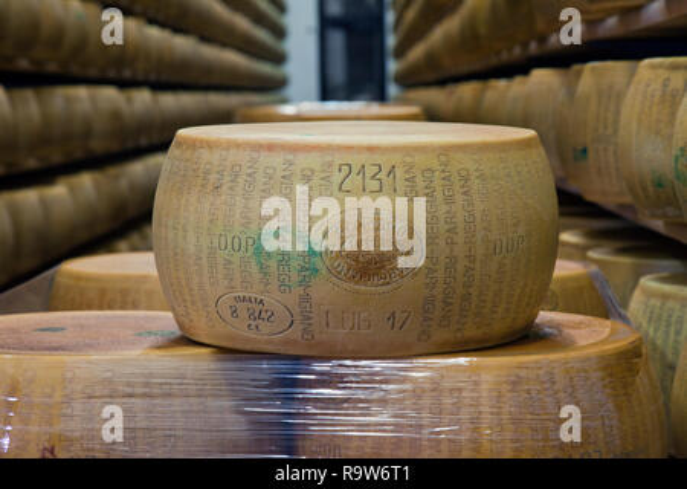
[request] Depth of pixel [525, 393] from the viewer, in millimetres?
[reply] 1854 mm
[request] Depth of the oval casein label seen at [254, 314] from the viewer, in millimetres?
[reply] 1875 mm
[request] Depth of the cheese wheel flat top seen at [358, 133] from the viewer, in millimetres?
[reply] 1993 mm
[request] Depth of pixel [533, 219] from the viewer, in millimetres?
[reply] 1910 mm
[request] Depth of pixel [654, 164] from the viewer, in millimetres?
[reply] 2597 mm
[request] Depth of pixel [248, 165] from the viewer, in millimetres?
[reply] 1874 mm
